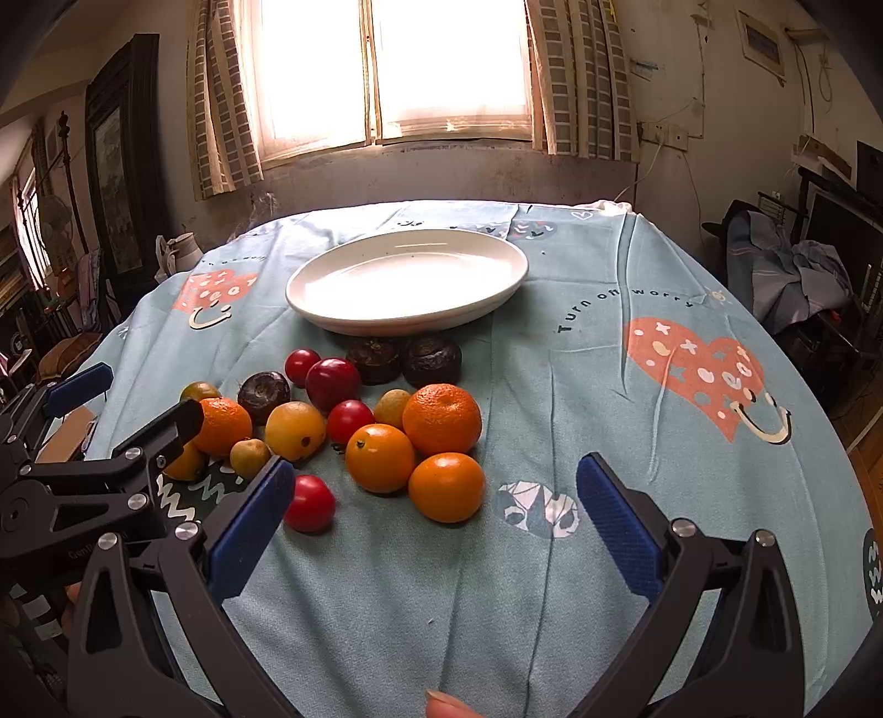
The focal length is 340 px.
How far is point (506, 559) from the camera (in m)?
0.14
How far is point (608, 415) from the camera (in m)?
0.20
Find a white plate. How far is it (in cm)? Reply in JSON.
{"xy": [412, 280], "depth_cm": 37.1}
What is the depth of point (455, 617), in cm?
11.7
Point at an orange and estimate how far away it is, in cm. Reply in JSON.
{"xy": [442, 417], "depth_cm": 17.7}
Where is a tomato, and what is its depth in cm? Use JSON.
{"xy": [310, 512], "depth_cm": 14.9}
